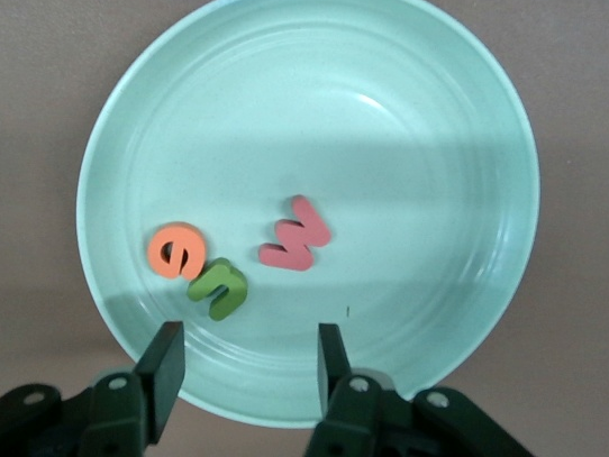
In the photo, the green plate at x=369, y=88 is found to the right of the gripper.
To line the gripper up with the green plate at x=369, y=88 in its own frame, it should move 5 cm to the right and 10 cm up.
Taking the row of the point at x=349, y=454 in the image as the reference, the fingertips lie above it.
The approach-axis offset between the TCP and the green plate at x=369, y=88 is 4 cm.
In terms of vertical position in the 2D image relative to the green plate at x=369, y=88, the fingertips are further down.
